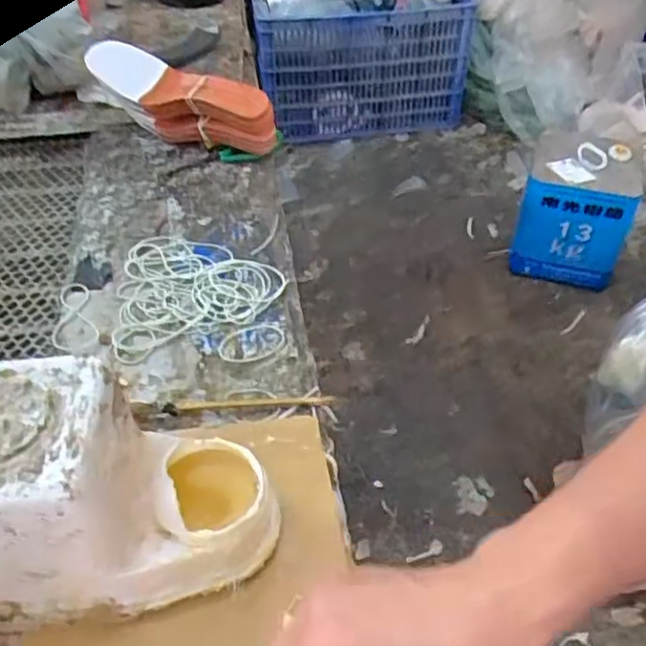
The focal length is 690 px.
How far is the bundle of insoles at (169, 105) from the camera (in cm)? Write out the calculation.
Opposite edges: (86, 66), (277, 131)
Physical size ≈ 25.3 cm
Size in pixels = √((277 - 86)² + (131 - 66)²) = 202 px
Distance from the camera = focal length × physical size / size in pixels = 690 × 25.3 / 202 = 86.4 cm
